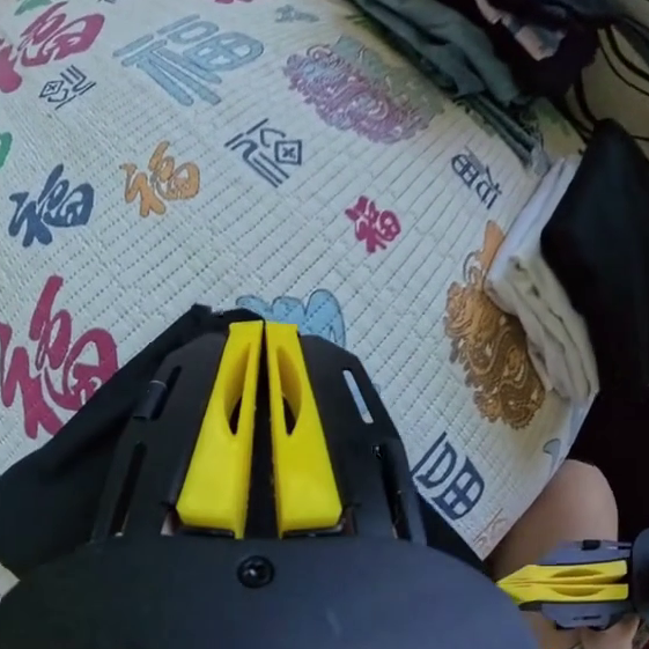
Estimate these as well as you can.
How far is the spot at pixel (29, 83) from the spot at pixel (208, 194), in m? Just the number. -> 0.142
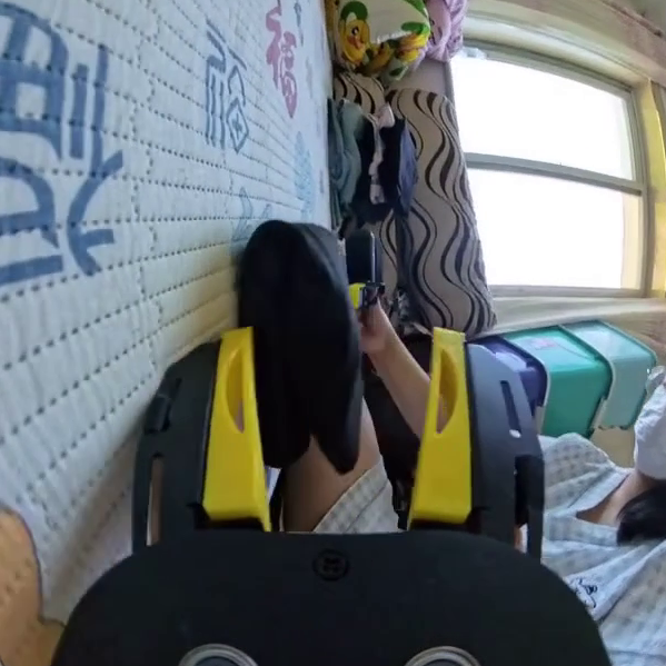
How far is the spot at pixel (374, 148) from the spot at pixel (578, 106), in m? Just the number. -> 1.695
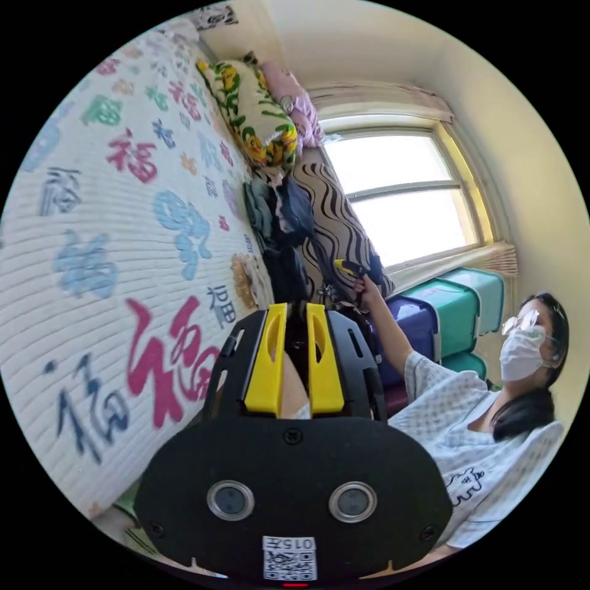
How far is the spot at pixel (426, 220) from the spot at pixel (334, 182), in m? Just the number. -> 1.059
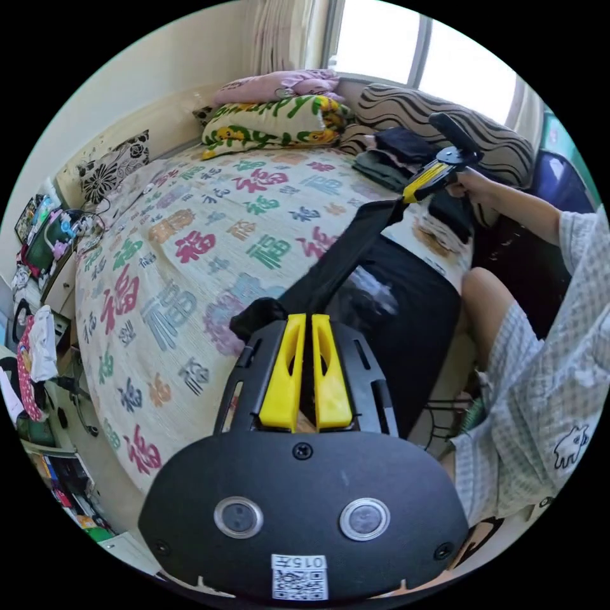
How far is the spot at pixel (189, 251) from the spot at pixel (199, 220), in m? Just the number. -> 0.142
